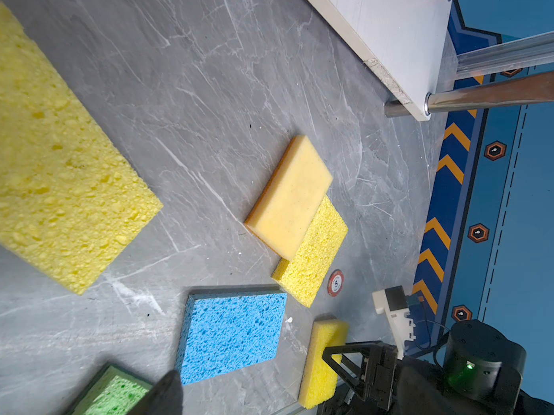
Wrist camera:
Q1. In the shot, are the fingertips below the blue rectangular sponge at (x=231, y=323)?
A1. yes

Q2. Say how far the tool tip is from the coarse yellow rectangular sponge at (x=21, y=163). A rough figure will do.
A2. ~0.16 m

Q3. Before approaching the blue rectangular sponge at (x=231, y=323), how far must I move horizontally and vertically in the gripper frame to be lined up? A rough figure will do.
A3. left: 0.06 m / down: 0.11 m

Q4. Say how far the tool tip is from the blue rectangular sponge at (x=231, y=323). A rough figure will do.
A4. ~0.19 m

